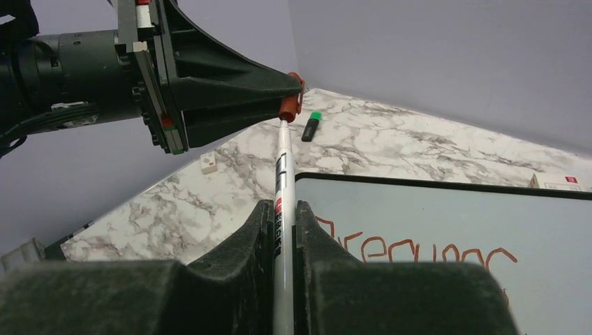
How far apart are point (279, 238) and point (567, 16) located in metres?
0.58

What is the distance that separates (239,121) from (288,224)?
10.0cm

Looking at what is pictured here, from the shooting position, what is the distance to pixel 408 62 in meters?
0.66

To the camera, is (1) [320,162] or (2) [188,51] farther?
(1) [320,162]

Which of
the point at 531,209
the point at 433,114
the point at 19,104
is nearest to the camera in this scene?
the point at 19,104

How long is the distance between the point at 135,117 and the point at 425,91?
62.4cm

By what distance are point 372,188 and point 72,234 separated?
61.0 cm

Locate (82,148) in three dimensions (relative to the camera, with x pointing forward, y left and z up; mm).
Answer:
(564, 406, 41)

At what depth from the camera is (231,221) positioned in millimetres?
522

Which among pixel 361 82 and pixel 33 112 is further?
pixel 361 82

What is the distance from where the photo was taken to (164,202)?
0.59 m

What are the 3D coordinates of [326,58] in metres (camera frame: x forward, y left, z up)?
(0.808, -0.078, 0.299)

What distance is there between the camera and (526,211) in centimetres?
22.5

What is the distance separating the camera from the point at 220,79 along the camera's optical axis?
193 mm

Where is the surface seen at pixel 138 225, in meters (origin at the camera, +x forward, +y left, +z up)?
(0.552, 0.292, -0.103)

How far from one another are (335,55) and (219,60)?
644mm

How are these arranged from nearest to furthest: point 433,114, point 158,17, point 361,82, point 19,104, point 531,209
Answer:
point 19,104, point 158,17, point 531,209, point 433,114, point 361,82

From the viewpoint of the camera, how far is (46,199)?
55.2cm

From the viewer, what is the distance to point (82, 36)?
0.18m

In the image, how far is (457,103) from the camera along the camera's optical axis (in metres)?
0.63

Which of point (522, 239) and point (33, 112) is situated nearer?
point (33, 112)

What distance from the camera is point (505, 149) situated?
0.55m

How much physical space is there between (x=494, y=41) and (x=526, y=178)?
24.3 centimetres
